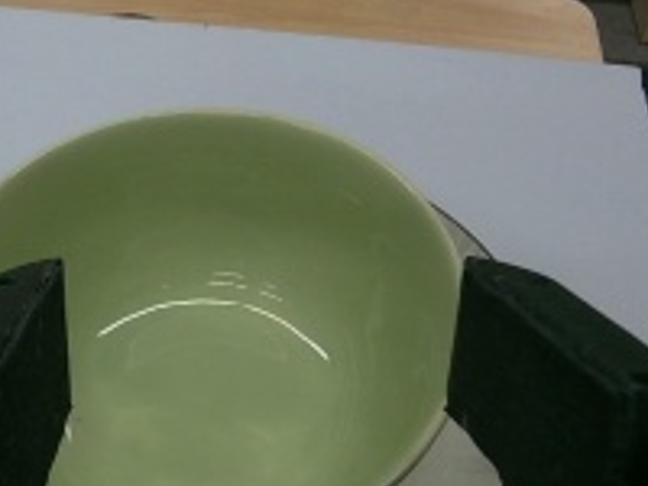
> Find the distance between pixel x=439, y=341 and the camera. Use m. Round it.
0.16 m
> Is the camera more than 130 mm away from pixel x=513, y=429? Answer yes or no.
no
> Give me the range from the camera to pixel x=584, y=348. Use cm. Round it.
8 cm
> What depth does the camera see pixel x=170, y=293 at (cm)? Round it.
21 cm
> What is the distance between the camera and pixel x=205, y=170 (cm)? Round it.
19 cm
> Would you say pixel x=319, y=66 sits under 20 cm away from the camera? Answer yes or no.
no
